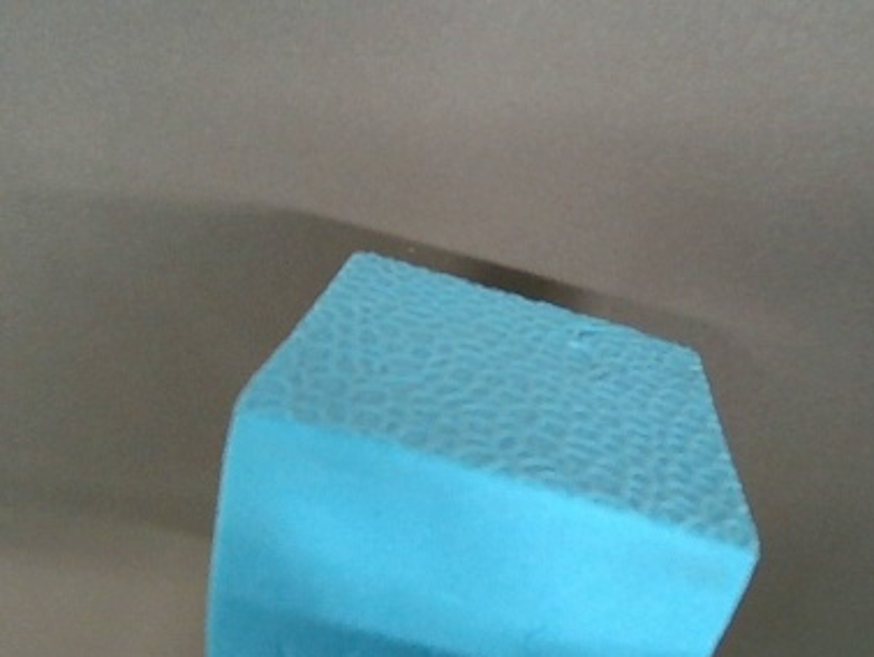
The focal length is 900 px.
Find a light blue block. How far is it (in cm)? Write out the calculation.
Location: (486, 551)
Endpoints: (219, 507), (713, 648)
Span in the image = √((713 − 219)² + (648 − 507)²) = 514 px
True span ≈ 5.7 cm
Depth = focal length × true span / span in the image = 900 × 5.7 / 514 = 10.0 cm
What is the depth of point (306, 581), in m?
0.099
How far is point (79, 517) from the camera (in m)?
0.201
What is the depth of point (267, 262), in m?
0.175
